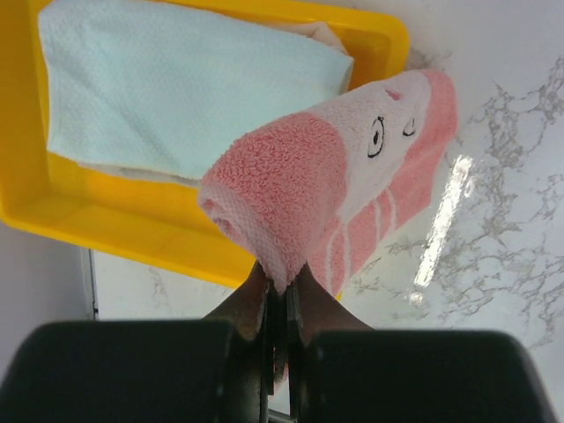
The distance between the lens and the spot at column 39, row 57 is 350 mm.
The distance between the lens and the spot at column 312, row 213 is 117 mm.
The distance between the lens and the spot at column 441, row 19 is 271 mm.
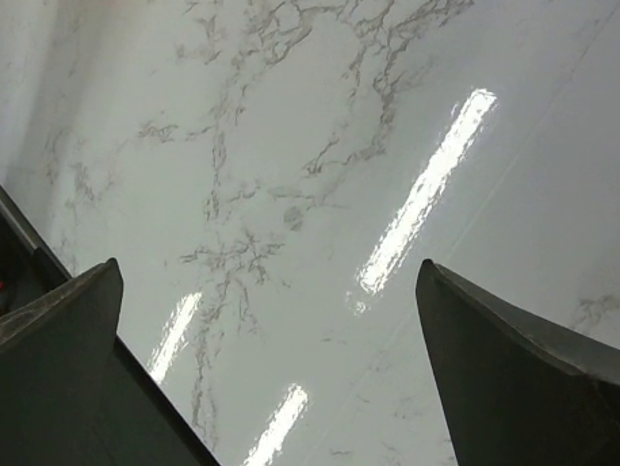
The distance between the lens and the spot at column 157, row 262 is 359 mm.
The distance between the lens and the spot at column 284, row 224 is 297 mm.
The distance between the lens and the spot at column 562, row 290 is 224 mm.
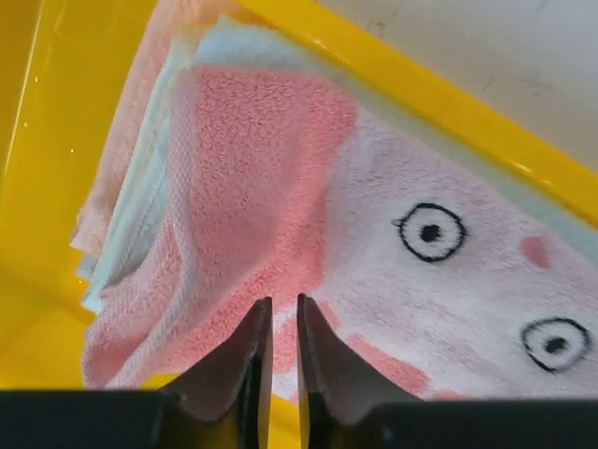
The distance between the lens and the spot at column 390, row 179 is 157 mm.
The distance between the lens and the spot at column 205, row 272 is 160 mm.
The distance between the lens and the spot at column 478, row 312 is 163 mm.
